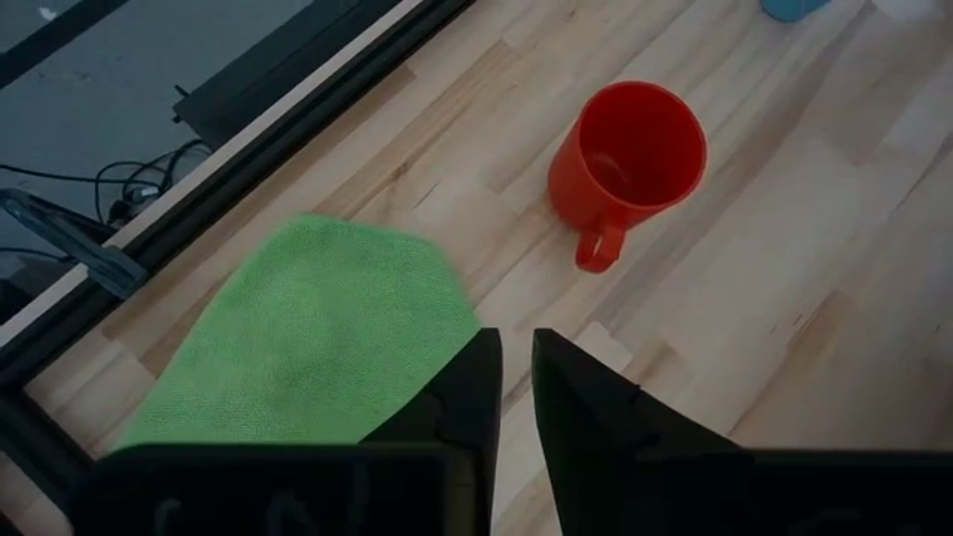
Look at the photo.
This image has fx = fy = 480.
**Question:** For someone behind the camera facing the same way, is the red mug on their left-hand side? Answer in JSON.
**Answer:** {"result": "no"}

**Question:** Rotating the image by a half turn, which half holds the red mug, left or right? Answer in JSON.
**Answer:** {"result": "left"}

